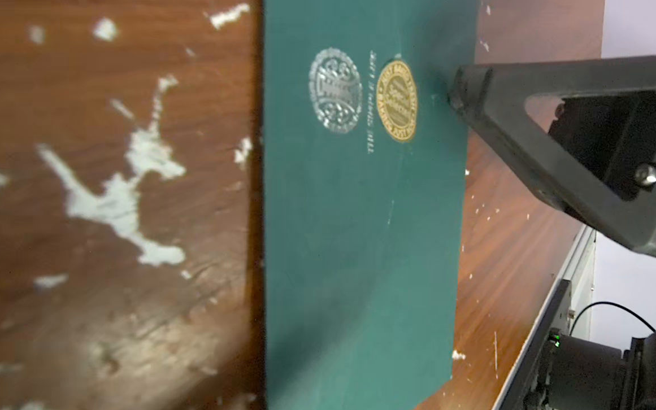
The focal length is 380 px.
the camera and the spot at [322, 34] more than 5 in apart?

No

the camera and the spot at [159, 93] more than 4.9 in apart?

No

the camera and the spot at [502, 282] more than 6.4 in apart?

Yes

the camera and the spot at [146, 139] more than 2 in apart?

Yes

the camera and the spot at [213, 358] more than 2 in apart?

Yes

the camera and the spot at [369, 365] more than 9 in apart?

No

